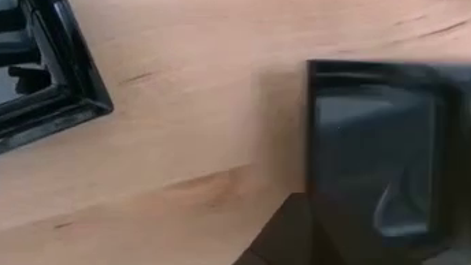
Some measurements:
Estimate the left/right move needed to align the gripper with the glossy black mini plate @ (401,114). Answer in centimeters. Right by 2.7cm.
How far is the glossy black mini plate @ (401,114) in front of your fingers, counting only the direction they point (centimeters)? 2.3cm.
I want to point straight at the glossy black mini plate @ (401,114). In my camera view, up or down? Up.
